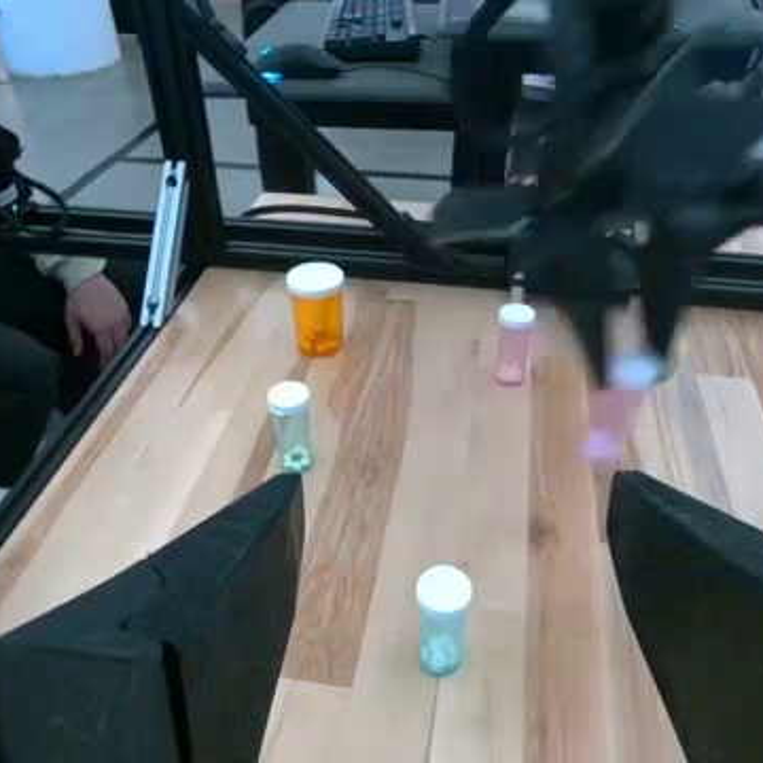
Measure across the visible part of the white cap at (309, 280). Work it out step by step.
Real size ≈ 4.4 cm
Opposite edges: (287, 280), (342, 280)
Size in the image = 342 - 287 = 55 px
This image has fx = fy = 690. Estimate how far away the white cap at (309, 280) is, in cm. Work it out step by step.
Depth = focal length × real size / size in the image = 690 × 4.4 / 55 = 55.2 cm
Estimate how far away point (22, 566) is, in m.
0.408
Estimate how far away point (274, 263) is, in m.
0.680
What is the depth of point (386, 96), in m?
0.945
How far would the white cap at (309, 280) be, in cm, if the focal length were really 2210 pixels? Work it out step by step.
Depth = focal length × real size / size in the image = 2210 × 4.4 / 55 = 176.8 cm
